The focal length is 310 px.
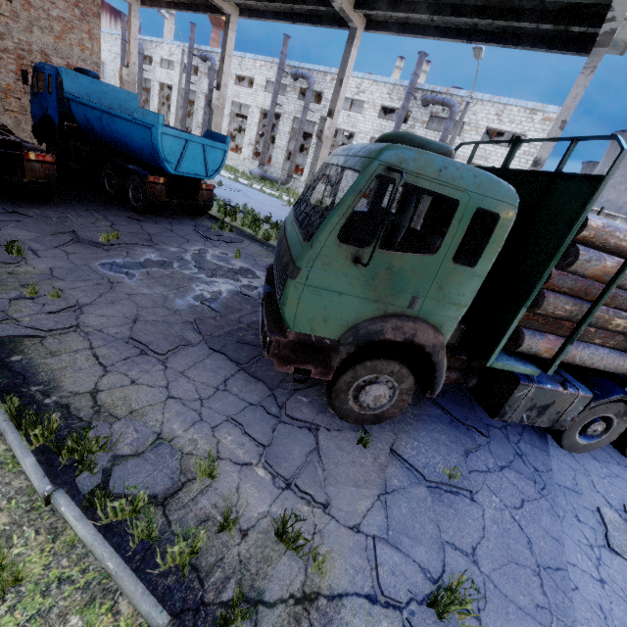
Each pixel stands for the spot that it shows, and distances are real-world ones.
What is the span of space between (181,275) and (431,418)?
6346 mm

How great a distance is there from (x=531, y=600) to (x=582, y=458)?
367cm

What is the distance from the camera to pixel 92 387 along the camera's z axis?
401 centimetres

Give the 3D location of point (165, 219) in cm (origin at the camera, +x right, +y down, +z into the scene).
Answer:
(-538, -339, 1137)

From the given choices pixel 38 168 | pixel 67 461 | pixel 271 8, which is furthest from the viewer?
pixel 271 8

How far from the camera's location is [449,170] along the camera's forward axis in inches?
127

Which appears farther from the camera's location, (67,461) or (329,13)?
(329,13)

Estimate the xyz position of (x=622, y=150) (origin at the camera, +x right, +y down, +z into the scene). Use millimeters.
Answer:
(3035, -1602, 3078)

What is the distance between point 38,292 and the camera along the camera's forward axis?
537 centimetres

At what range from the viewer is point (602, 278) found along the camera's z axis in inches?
150

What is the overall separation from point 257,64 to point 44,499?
4102cm

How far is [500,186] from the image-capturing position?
11.1 feet

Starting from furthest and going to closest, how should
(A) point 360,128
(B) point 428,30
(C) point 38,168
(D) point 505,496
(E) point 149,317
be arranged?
(A) point 360,128
(B) point 428,30
(C) point 38,168
(E) point 149,317
(D) point 505,496

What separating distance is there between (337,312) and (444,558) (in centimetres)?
290

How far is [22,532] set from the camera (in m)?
2.56

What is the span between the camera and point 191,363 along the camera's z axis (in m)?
4.94

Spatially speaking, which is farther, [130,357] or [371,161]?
[130,357]

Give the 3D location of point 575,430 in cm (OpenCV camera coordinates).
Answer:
(459, 205, 549)

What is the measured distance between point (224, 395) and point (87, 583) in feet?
7.77

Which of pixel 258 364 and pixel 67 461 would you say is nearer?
pixel 67 461

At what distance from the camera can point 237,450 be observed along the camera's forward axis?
3.81 m

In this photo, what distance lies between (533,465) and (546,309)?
9.65 feet

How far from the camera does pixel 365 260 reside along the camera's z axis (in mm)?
3498
